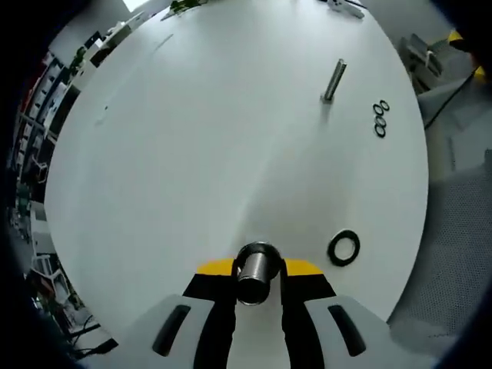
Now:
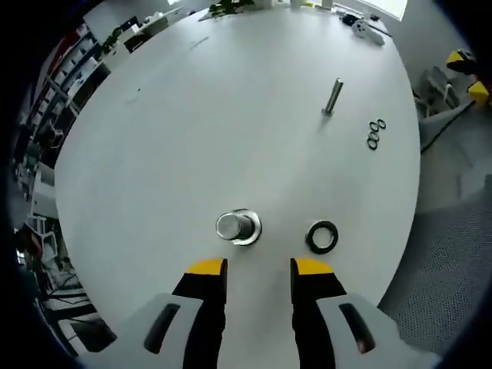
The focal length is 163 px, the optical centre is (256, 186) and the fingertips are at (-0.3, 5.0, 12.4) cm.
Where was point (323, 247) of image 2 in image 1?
[344, 259]
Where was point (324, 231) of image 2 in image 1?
[346, 241]
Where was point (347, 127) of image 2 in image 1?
[349, 114]
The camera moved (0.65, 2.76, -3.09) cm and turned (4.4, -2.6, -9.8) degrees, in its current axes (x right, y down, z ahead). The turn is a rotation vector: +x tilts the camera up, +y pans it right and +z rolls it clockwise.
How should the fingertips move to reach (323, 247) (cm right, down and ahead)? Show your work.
In image 1: (344, 259)
Lens distortion: too large to triangulate
Depth by eye ≈ 15.1 cm
Right of the camera ≈ 6.9 cm
Down from the camera ≈ 6.3 cm
Offset = (right, down, depth) - fingertips = (6.9, 6.3, 15.1) - (-0.3, 5.0, 12.4) = (7.2, 1.3, 2.7) cm
If I closed now, would that point be between the fingertips? no
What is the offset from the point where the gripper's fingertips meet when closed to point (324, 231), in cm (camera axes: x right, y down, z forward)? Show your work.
In image 1: (346, 241)
Lens distortion: too large to triangulate
Depth by eye ≈ 15.7 cm
Right of the camera ≈ 7.1 cm
Down from the camera ≈ 4.7 cm
Offset = (right, down, depth) - fingertips = (7.1, 4.7, 15.7) - (-0.3, 5.0, 12.4) = (7.4, -0.3, 3.3) cm
If I closed now, would that point be between the fingertips? no
